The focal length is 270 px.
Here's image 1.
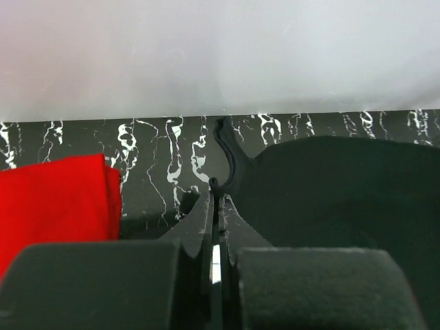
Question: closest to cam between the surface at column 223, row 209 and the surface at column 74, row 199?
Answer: The surface at column 223, row 209

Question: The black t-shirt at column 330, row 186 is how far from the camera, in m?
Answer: 0.433 meters

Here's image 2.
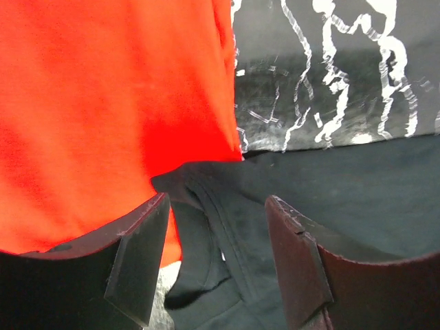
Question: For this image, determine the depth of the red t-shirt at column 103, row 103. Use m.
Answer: 0.179 meters

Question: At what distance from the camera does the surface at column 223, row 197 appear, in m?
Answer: 0.201 meters

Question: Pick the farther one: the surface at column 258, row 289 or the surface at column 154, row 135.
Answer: The surface at column 258, row 289

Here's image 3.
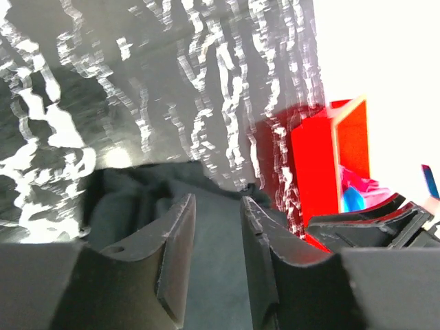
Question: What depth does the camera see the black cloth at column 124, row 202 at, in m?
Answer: 0.217 meters

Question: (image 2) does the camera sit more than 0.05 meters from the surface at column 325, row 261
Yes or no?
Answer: Yes

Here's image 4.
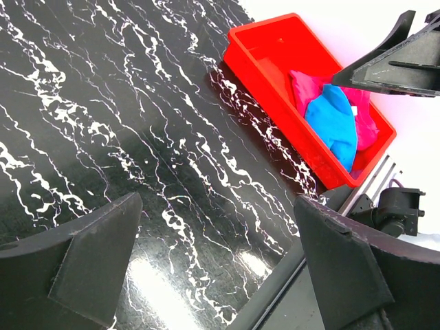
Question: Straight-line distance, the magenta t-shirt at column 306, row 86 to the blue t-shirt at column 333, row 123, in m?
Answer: 0.147 meters

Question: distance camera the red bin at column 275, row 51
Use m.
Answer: 0.759 meters

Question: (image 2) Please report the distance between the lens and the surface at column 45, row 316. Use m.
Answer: 0.052 meters

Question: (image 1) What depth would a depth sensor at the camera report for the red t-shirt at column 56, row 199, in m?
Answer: 0.325 meters

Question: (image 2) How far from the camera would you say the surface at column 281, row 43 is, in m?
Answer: 0.204 meters

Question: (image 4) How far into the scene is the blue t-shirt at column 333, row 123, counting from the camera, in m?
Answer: 0.623 meters

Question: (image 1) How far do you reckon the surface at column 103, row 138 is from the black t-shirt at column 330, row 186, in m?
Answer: 0.358 meters

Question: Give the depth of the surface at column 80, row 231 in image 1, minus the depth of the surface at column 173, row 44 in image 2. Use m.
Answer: 0.145 meters

